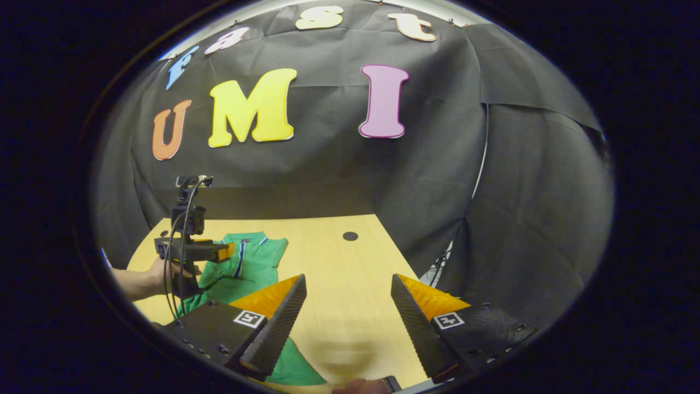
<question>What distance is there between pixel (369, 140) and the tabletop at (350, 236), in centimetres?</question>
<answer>37.5cm</answer>
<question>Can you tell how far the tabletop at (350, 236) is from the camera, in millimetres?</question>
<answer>600mm</answer>
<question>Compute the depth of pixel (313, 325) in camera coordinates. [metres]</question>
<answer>0.270m</answer>
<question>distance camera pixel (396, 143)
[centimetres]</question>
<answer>55.6cm</answer>
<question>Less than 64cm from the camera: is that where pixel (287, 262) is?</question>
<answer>yes</answer>
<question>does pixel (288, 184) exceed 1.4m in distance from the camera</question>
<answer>no</answer>
